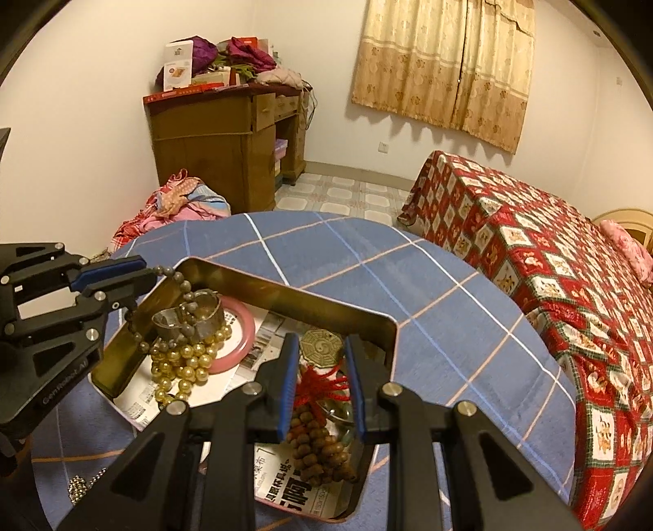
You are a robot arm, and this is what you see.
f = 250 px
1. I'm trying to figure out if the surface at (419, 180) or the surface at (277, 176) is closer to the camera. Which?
surface at (419, 180)
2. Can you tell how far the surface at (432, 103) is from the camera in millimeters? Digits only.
1457
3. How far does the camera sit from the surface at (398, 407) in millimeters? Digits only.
64
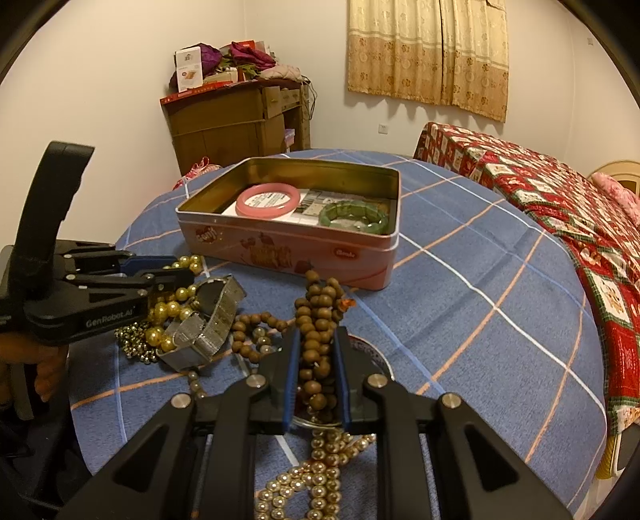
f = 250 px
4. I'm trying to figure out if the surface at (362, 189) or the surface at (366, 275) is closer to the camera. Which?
surface at (366, 275)
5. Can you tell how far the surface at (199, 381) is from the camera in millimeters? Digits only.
131
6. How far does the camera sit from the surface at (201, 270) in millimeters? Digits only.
208
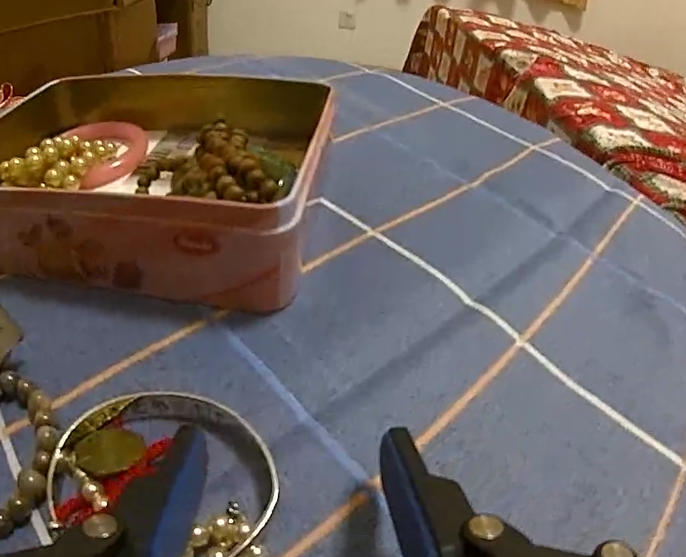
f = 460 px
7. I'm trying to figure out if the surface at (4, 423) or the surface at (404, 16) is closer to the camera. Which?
surface at (4, 423)
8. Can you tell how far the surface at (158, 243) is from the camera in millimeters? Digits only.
161
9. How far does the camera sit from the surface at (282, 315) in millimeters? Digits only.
180
